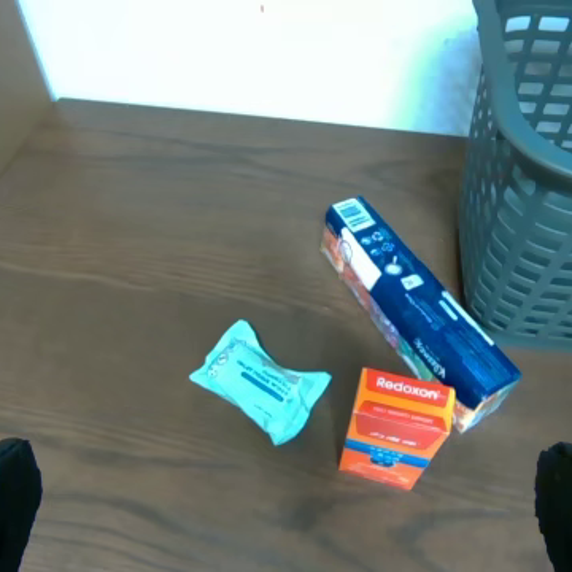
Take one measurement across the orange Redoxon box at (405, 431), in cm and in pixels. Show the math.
Actual size ≈ 6.6 cm
Edges: (352, 419), (443, 441)
Size in the image = √((443 − 352)² + (441 − 419)²) = 94 px
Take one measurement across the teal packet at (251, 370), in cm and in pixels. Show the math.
Actual size ≈ 11.7 cm
Edges: (217, 343), (307, 414)
Size in the image = √((307 − 217)² + (414 − 343)²) = 115 px
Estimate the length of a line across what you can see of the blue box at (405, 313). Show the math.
Actual size ≈ 8.1 cm
Edges: (381, 333), (441, 286)
Size in the image = √((441 − 381)² + (333 − 286)²) = 76 px
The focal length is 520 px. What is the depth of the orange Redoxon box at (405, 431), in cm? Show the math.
Depth = focal length × actual size / size in the image = 520 × 6.6 / 94 = 36.5 cm
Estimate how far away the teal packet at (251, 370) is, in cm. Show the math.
Depth = focal length × actual size / size in the image = 520 × 11.7 / 115 = 52.9 cm
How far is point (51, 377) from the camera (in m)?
0.544
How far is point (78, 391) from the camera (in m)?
0.533
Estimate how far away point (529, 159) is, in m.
0.330
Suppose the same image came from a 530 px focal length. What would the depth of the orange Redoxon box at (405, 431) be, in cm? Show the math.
Depth = focal length × actual size / size in the image = 530 × 6.6 / 94 = 37.2 cm
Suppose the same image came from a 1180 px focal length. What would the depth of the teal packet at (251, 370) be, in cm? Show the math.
Depth = focal length × actual size / size in the image = 1180 × 11.7 / 115 = 120.1 cm
